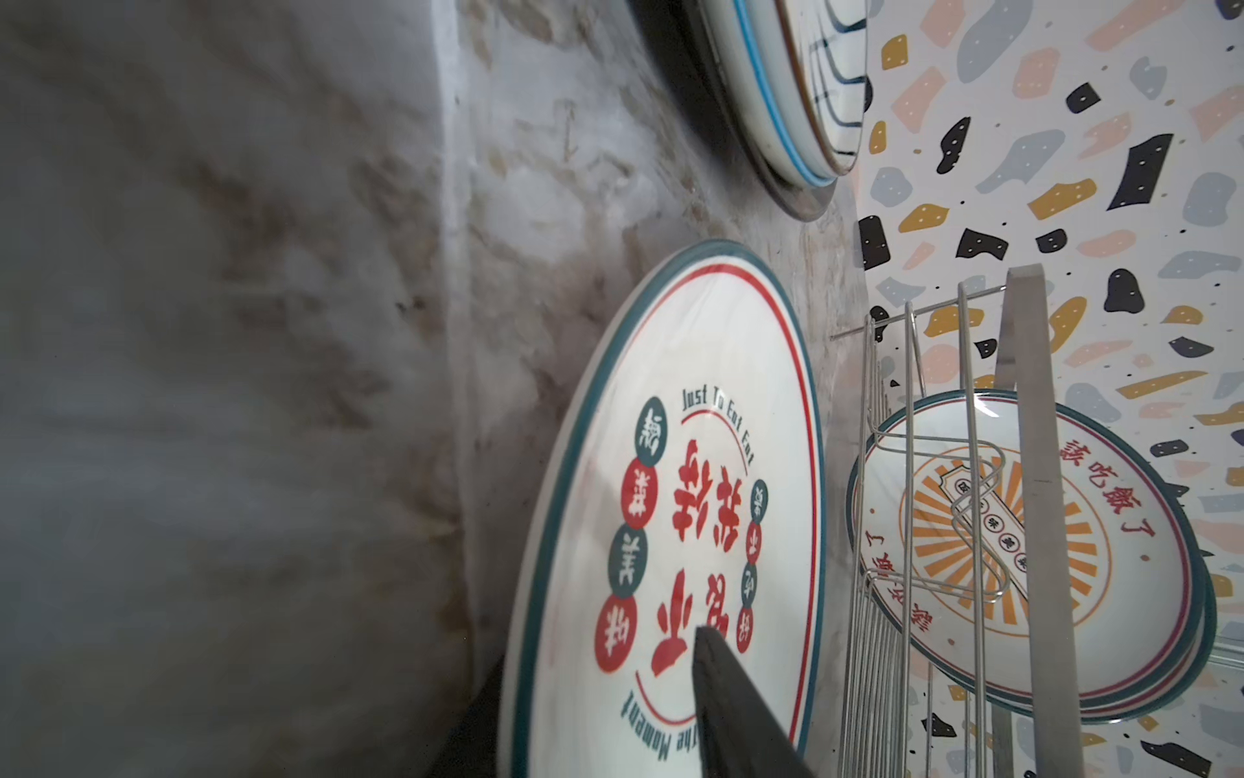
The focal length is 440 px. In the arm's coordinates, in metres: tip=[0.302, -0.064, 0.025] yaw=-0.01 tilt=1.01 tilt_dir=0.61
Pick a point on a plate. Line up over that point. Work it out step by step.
Plate: pixel (676, 539)
Spot straight below the gripper: (579, 650)
Gap right in the picture ≈ 0.045 m
Gap up in the picture ≈ 0.015 m
Picture right, in the arm's axes = (cos(yaw), sin(yaw)) = (cos(-0.01), sin(-0.01)) = (1.000, -0.010)
Picture up, in the arm's axes = (-sin(yaw), cos(yaw)) = (0.010, 1.000)
Move = gap right * picture right + gap up * picture up = 0.045 * (1.000, -0.010) + 0.015 * (0.010, 1.000) = (0.045, 0.015) m
New position = tip + move = (0.302, -0.064) + (0.045, 0.015) = (0.347, -0.049) m
Length of the move = sqrt(0.045^2 + 0.015^2) = 0.047 m
Lined up to begin with (within 0.02 m)? 0.047 >= 0.02, so no
